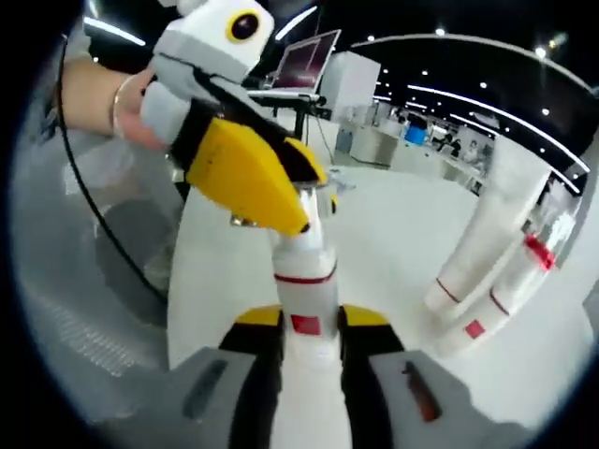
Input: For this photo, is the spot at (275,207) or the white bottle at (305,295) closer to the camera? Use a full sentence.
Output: Of the spot at (275,207) and the white bottle at (305,295), the shallower in depth is the spot at (275,207).
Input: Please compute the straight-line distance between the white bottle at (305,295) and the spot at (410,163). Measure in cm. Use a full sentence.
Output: From the white bottle at (305,295) to the spot at (410,163) it is 299.2 centimeters.
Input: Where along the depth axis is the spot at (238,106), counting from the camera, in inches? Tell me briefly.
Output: The spot at (238,106) sits 4.1 inches from the camera.
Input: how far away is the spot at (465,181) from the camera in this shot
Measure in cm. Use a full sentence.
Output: Measured from the camera, the spot at (465,181) is 262.7 centimeters away.
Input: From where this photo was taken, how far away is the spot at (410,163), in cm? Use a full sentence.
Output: The distance from the camera to the spot at (410,163) is 253.0 centimeters.
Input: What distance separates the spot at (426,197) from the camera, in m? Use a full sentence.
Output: The camera sees the spot at (426,197) at a depth of 0.475 meters.
